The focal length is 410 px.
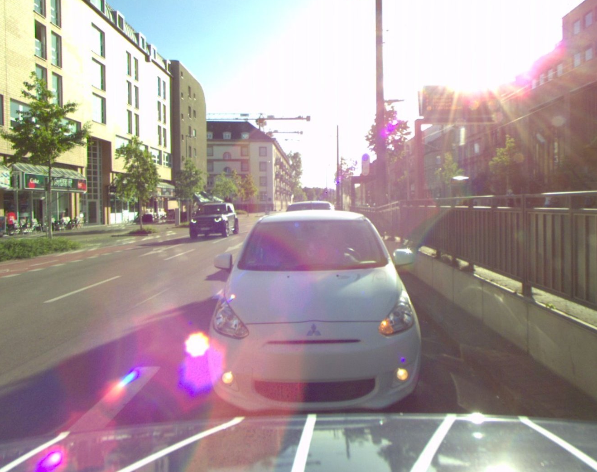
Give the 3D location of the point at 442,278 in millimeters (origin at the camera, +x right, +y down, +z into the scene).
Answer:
(2125, 608, 6015)

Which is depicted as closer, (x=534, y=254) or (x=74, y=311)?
(x=534, y=254)

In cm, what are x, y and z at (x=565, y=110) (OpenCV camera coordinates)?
(3013, -1413, 4444)

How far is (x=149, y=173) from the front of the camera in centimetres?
2775

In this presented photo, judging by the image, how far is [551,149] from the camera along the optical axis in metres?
50.0

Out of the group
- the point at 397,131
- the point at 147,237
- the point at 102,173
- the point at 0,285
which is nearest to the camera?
the point at 0,285

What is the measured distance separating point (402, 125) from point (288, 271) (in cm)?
1390

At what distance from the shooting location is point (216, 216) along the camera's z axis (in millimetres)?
22362

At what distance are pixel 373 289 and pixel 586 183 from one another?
1689 inches

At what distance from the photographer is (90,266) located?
13.3m

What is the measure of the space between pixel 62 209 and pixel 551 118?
170 feet

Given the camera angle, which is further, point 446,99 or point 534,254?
point 446,99

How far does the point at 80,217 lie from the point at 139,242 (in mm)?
13938

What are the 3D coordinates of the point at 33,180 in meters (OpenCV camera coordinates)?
(-15.86, -3.40, 25.18)

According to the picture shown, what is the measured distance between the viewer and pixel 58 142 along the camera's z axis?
18092 millimetres

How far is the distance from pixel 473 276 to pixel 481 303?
1.78 feet

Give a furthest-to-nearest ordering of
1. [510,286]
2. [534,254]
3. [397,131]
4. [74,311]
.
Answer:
[397,131], [74,311], [510,286], [534,254]

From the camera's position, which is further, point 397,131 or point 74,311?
point 397,131

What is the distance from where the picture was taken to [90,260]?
15032 mm

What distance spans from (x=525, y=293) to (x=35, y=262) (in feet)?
52.1

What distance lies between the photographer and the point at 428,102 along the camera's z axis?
824 centimetres

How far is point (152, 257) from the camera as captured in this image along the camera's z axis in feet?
48.3

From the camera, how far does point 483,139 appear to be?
2525 inches
